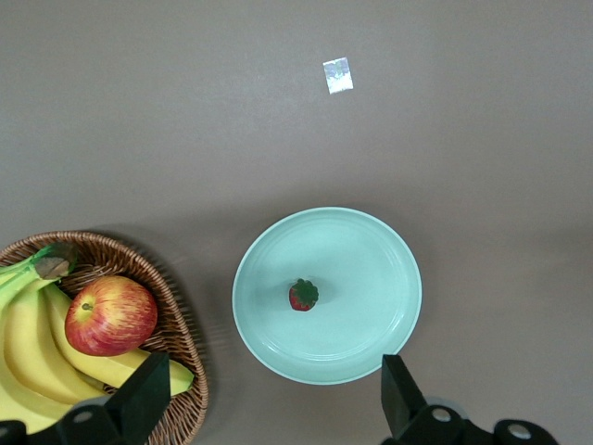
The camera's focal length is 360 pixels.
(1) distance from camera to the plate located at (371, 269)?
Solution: The plate located at (371, 269) sits 385 millimeters from the camera.
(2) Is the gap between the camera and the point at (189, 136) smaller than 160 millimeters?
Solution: No
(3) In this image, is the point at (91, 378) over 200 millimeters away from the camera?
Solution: Yes
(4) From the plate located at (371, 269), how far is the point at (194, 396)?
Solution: Taking depth into account, the plate located at (371, 269) and the point at (194, 396) are 236 millimeters apart.
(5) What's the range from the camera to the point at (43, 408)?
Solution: Along the camera's viewing axis, the point at (43, 408) is 304 millimeters out.
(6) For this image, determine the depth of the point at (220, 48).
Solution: From where the picture was taken, the point at (220, 48) is about 338 millimeters away.
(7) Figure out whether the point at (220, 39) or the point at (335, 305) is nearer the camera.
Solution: Comparing the point at (335, 305) with the point at (220, 39), the nearer to the camera is the point at (220, 39).
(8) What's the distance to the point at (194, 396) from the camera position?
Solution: From where the picture was taken, the point at (194, 396) is about 387 millimeters away.
